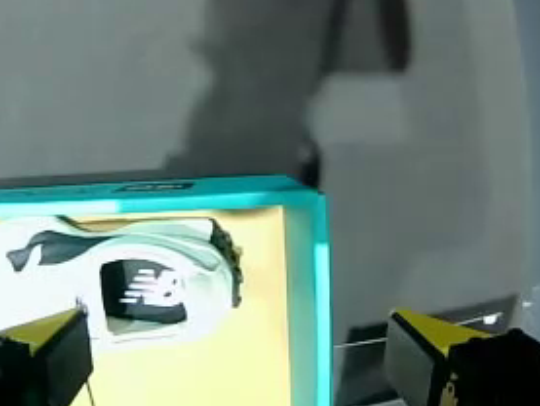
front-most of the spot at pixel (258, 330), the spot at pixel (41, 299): The spot at pixel (41, 299).
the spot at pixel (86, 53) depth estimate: 34.2 cm.
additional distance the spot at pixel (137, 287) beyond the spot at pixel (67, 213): 9.9 cm.
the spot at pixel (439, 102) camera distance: 38.1 cm.
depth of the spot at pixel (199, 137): 36.3 cm.
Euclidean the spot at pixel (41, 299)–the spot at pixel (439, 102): 39.8 cm.
